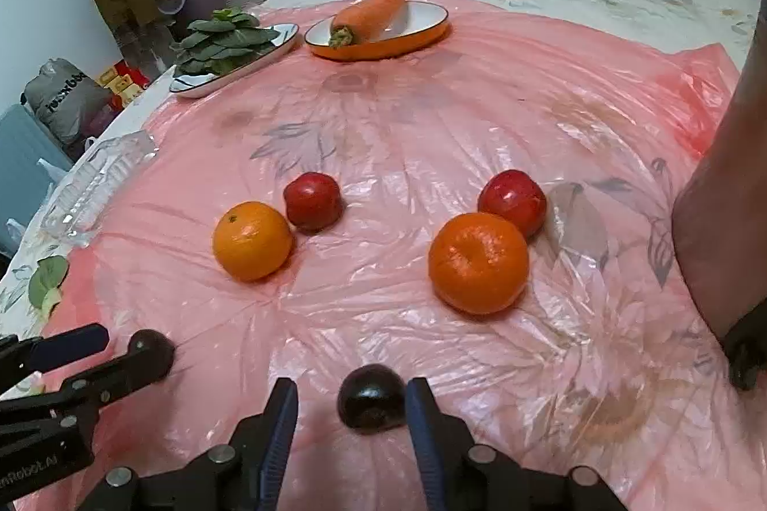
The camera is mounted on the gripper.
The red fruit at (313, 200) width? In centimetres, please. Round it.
3 cm

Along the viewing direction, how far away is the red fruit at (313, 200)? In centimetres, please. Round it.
18 cm

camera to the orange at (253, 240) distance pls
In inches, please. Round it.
7 in

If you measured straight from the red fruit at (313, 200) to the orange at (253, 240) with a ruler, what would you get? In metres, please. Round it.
0.04 m

